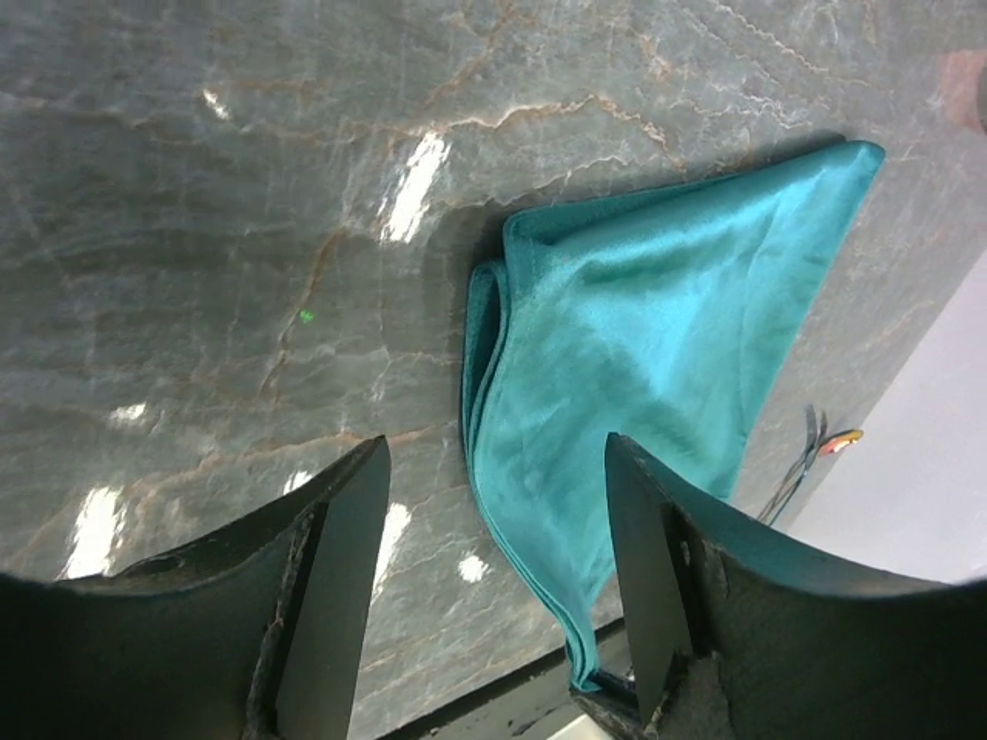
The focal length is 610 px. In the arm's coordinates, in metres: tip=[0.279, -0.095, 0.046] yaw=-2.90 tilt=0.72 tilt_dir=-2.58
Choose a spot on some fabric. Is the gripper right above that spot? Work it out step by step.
Fabric: pixel (639, 315)
Going straight down, the gripper lands at: (406, 369)
Error right in the picture ≈ 0.096 m
Error up in the picture ≈ -0.017 m (measured parallel to the ground, though from here the point appears above the landing spot)
Picture right, in the arm's axes = (cos(yaw), sin(yaw)) = (cos(-2.90), sin(-2.90)) = (-0.971, -0.239)
Picture up, in the arm's axes = (-sin(yaw), cos(yaw)) = (0.239, -0.971)
Move = error right * picture right + error up * picture up = 0.096 * (-0.971, -0.239) + (-0.017) * (0.239, -0.971) = (-0.097, -0.006) m
New position = tip + move = (0.279, -0.095) + (-0.097, -0.006) = (0.182, -0.101) m
Length of the move = sqrt((-0.097)^2 + (-0.006)^2) = 0.097 m
Lined up (within 0.02 m)? 0.097 >= 0.02, so no
